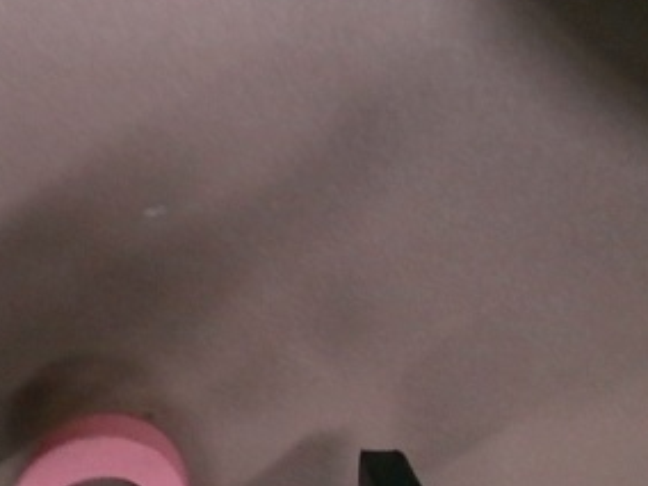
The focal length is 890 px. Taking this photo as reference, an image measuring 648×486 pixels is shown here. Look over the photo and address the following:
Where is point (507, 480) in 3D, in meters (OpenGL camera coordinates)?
(0.034, -0.044, -0.180)

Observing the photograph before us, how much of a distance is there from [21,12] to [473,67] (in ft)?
0.25

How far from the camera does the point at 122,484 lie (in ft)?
0.54

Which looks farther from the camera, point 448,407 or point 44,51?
point 448,407

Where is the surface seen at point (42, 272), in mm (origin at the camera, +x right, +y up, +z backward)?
(-49, -5, -149)

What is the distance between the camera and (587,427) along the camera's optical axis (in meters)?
0.18

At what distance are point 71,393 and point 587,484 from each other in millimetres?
100

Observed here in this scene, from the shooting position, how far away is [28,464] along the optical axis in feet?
0.51

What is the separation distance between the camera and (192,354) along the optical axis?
159 mm

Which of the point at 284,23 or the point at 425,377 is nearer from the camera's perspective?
the point at 284,23

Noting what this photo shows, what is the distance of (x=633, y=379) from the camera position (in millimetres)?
179

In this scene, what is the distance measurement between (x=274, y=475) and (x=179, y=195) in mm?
57

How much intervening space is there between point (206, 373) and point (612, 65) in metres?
0.09

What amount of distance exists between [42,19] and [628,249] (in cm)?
11.1

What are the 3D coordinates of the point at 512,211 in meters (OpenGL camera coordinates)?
(0.032, 0.006, -0.164)

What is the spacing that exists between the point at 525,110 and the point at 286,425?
0.07 metres

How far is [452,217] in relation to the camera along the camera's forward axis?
0.531 ft

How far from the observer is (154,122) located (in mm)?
146

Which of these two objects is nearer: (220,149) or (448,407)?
(220,149)

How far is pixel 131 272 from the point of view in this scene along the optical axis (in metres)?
0.15

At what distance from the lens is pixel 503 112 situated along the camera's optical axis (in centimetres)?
15.8
